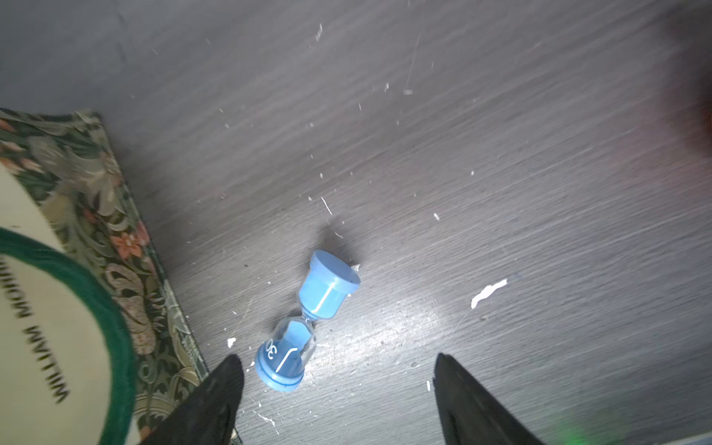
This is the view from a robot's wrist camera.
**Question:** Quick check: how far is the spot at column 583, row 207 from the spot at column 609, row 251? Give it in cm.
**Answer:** 3.7 centimetres.

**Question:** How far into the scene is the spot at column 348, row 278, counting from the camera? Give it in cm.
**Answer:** 18.9 centimetres.

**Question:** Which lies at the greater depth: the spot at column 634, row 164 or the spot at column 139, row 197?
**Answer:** The spot at column 139, row 197.

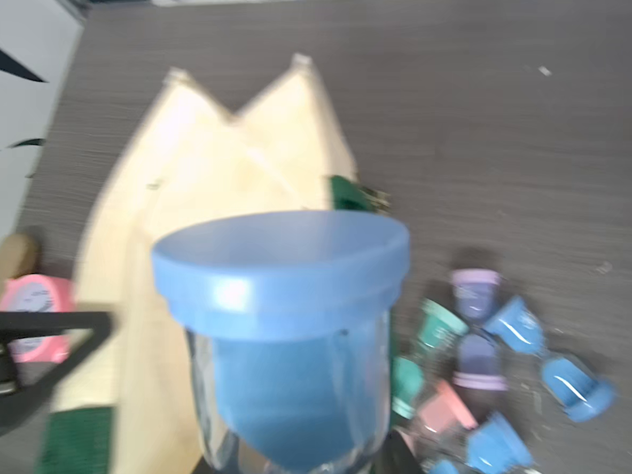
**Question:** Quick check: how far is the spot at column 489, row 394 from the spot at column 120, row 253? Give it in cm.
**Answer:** 34.2 centimetres.

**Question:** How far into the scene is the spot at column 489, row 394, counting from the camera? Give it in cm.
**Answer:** 34.3 centimetres.

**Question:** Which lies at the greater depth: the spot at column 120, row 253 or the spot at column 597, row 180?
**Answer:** The spot at column 597, row 180.

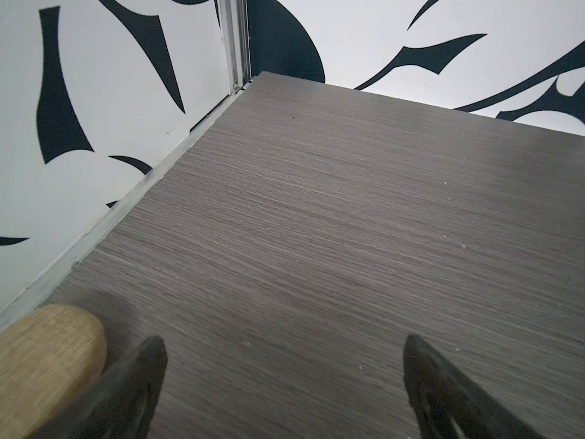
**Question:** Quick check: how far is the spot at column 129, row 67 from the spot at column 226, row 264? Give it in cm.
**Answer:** 23.3 centimetres.

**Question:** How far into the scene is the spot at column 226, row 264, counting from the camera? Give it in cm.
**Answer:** 18.5 centimetres.

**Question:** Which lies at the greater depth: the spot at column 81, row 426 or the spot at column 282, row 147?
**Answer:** The spot at column 282, row 147.

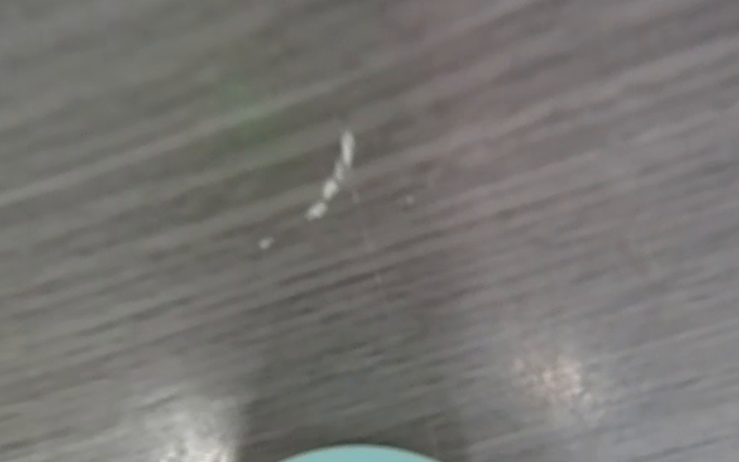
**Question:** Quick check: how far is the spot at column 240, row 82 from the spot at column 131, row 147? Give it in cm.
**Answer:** 1.7 centimetres.

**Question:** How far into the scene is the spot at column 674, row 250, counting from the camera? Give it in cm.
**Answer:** 7.9 centimetres.

